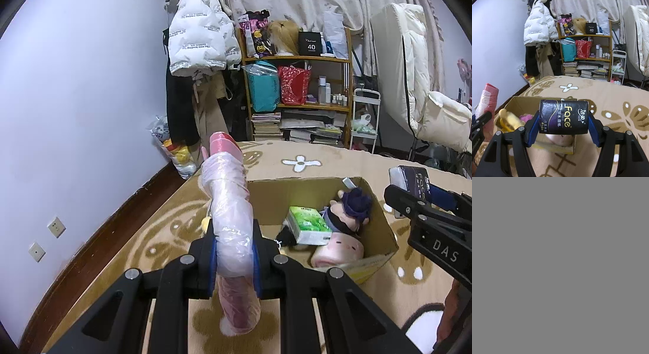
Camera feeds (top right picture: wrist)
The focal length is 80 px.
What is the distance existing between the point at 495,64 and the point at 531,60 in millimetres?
519

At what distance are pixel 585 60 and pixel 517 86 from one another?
1125mm

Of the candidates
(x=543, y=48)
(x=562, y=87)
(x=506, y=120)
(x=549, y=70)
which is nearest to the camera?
(x=506, y=120)

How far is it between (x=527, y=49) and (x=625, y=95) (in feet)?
3.860

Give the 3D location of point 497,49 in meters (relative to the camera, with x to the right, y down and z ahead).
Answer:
(-0.855, -0.526, 0.797)

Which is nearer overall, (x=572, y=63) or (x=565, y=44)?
(x=565, y=44)

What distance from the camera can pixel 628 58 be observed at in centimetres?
72.5

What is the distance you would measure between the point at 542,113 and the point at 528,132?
35 millimetres

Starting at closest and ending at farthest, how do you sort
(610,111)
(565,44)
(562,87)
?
(610,111)
(562,87)
(565,44)

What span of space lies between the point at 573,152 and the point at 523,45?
4.714 feet

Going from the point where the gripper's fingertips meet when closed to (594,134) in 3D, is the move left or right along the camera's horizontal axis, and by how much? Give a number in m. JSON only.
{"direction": "right", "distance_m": 0.029}

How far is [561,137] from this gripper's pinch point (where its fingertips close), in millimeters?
120

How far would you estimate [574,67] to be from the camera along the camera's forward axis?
1.159 meters

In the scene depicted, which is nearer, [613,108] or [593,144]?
[593,144]

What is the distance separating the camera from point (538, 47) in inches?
39.85

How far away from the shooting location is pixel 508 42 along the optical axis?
906 mm

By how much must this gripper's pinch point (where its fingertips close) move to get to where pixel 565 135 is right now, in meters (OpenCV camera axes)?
(0.006, 0.091, 0.078)

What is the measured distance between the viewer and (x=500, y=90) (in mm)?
979

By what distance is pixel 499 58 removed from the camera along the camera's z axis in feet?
2.865

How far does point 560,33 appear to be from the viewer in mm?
969

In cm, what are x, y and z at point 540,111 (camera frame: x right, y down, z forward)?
(-2.6, 2.9, 10.2)

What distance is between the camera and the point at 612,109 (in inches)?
12.13

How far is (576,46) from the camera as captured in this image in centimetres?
100.0

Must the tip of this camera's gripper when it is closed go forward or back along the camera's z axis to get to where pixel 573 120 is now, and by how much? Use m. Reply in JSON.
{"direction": "back", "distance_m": 0.030}

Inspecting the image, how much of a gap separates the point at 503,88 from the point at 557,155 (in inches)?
46.46

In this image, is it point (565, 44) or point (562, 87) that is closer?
point (562, 87)

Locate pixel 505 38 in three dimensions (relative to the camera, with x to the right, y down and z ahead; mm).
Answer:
(-790, -714, 843)
